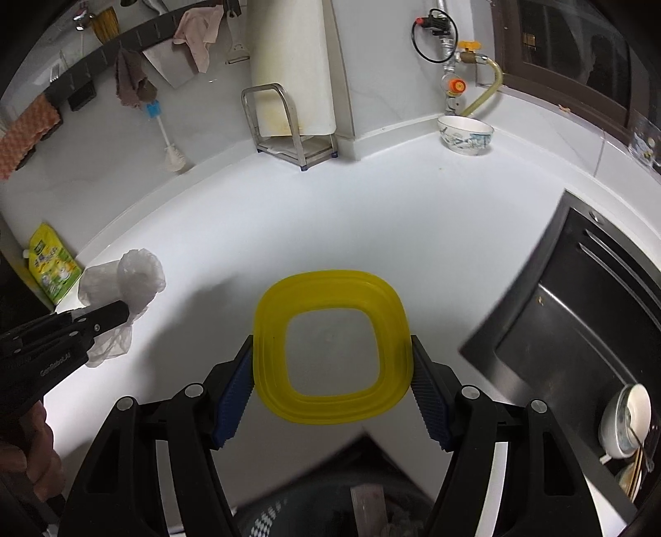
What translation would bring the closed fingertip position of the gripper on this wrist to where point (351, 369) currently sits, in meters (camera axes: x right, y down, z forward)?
(0.014, 0.032, 0.062)

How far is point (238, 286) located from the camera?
0.267 meters

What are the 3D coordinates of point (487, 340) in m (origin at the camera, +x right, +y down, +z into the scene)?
(0.132, 0.050, 0.184)

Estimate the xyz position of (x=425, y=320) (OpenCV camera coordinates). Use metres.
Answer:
(0.081, 0.034, 0.208)

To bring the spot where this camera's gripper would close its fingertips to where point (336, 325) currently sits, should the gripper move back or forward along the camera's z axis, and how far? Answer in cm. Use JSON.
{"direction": "forward", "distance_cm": 8.9}

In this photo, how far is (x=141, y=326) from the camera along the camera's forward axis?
0.251 meters

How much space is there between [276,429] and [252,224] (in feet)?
0.877

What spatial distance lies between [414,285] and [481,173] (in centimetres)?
28.6

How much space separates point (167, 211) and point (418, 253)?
491 mm

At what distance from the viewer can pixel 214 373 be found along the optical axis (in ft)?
0.282

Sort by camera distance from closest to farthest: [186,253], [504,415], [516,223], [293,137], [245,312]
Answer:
[504,415] → [245,312] → [516,223] → [186,253] → [293,137]

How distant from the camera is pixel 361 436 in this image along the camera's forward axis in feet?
0.515

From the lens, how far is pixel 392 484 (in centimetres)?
12.9

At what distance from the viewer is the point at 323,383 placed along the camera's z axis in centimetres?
18.7

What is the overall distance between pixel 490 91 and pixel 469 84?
7.6 centimetres

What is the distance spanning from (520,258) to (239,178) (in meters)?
0.495

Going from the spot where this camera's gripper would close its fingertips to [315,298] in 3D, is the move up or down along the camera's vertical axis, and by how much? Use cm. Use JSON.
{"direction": "up", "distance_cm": 2.8}

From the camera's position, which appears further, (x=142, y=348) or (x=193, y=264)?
(x=193, y=264)

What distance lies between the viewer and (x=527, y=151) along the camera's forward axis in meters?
0.373

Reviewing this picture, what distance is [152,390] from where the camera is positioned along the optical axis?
195mm

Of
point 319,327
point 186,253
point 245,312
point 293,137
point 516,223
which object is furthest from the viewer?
point 293,137

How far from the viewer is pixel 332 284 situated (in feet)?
0.421

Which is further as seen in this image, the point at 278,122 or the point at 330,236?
the point at 278,122

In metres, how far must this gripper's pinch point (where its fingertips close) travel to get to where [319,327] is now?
0.091

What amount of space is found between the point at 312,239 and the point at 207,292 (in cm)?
13.8

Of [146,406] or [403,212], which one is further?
[403,212]

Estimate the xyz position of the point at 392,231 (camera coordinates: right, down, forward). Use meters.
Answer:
(0.070, -0.057, 0.285)
